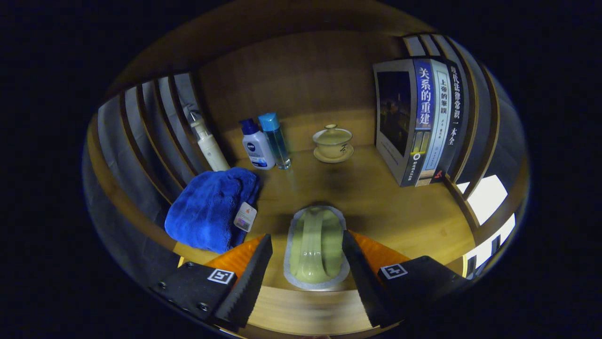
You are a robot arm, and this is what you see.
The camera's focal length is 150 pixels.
<question>Estimate the extra distance from the camera to the point at (x=345, y=213) compared with the point at (x=326, y=283). I need it in mm. Format: JSON</question>
<answer>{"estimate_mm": 109}</answer>
<question>Looking at this photo, is the lidded tea bowl @ (x=332, y=142) farther from the camera than the point at (x=392, y=229)? Format: JSON</question>
<answer>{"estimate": true}</answer>
<question>I want to know how far the lidded tea bowl @ (x=332, y=142) is from the white pump bottle @ (x=210, y=146). I need it in mm. Format: JSON</question>
<answer>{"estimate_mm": 298}</answer>
<question>Which lies at a shorter distance from the camera: the white-and-blue bottle @ (x=256, y=146) or the wooden countertop @ (x=399, y=212)? Format: JSON</question>
<answer>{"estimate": "wooden countertop"}</answer>
<question>What's the camera depth reading for the point at (x=378, y=130)? I need it in mm. Format: JSON</question>
<answer>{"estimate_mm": 342}</answer>
<question>Taking the point at (x=253, y=176) as the closer one, how much farther is the white pump bottle @ (x=210, y=146)? I need it in mm. Format: JSON</question>
<answer>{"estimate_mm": 56}</answer>
<question>Which is farther from the spot the photo was taken from, the point at (x=365, y=268) or the folded blue towel @ (x=209, y=209)? Format: JSON</question>
<answer>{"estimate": "folded blue towel @ (x=209, y=209)"}</answer>
